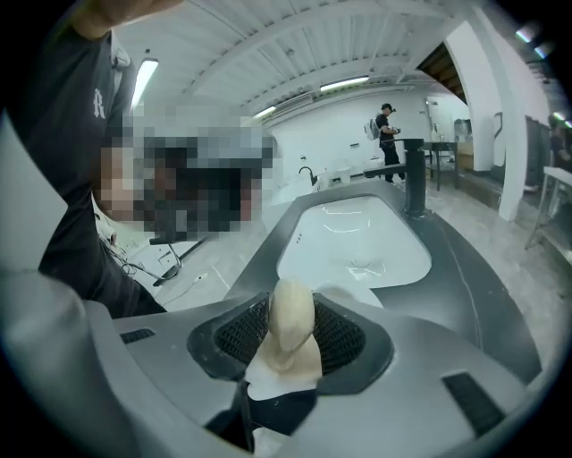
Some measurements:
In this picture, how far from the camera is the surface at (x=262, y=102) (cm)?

It's roughly 266.1 cm from the lens.

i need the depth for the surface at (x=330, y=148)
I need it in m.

It's roughly 3.876 m from the lens.

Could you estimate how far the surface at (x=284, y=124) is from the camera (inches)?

I'd estimate 151.6 in.

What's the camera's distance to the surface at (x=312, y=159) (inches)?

Looks like 167.2 in.

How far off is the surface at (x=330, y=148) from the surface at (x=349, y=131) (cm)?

About 79.7 cm, straight-line.

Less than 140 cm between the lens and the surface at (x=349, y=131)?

no

